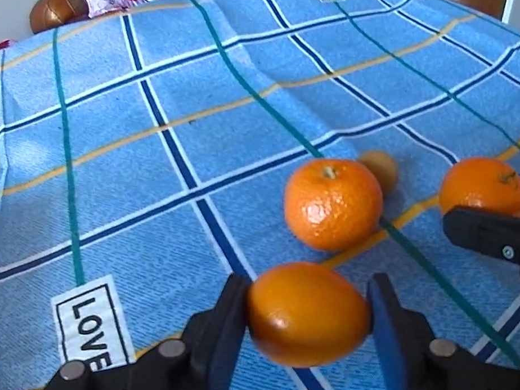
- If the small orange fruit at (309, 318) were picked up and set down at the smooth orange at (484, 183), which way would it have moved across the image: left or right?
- right
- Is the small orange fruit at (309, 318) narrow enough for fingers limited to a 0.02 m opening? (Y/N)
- N
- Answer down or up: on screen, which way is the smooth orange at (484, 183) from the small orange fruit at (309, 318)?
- up
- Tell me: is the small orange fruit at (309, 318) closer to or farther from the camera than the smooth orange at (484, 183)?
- closer
